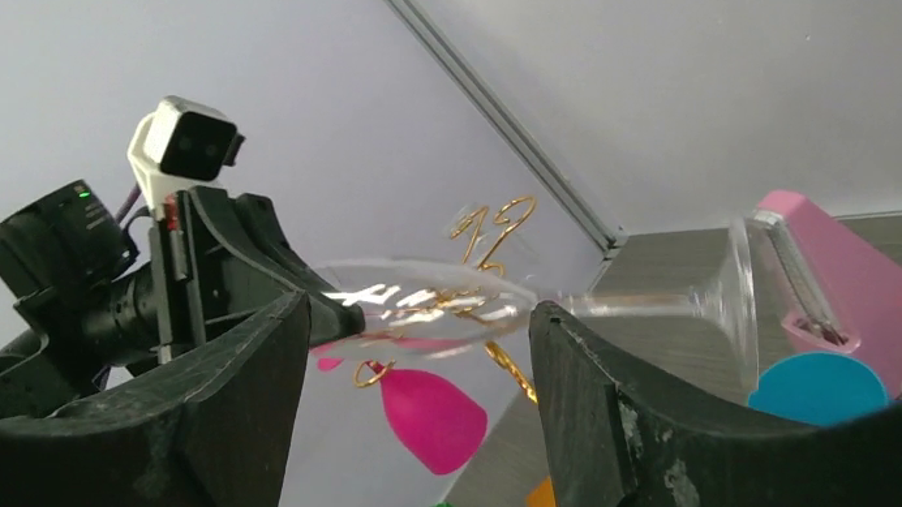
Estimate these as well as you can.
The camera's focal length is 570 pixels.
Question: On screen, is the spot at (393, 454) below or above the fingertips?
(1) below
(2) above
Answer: (1) below

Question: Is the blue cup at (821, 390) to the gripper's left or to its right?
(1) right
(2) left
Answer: (1) right

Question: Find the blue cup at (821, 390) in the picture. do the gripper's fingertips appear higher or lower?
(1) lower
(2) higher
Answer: (2) higher

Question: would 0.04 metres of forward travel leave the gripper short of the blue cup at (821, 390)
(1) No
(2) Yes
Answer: (2) Yes

